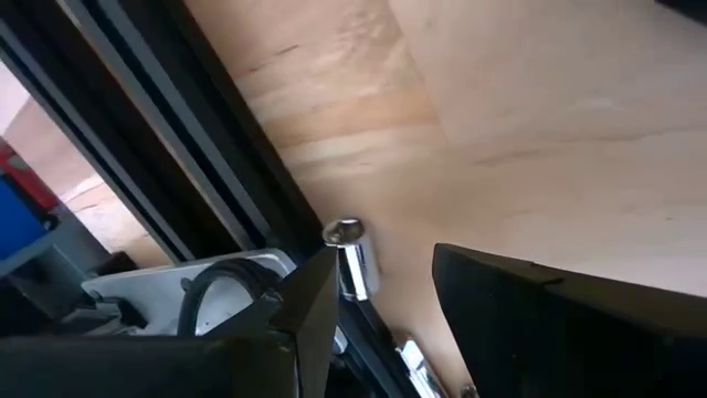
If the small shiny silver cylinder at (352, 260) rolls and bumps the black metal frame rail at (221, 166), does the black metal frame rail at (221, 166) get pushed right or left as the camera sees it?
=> left
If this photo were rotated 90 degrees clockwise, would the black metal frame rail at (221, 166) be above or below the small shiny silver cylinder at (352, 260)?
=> above
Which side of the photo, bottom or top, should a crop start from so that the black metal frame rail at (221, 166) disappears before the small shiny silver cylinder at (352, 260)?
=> top
